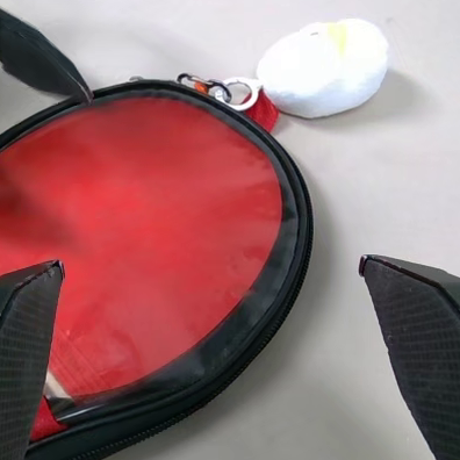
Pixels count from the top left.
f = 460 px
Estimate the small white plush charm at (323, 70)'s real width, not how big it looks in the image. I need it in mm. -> I'd estimate 61 mm.
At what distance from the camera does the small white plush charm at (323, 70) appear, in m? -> Estimated at 0.22 m.
